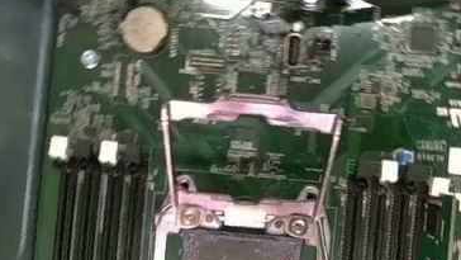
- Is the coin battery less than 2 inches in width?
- Yes.
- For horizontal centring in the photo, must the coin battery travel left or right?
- Right.
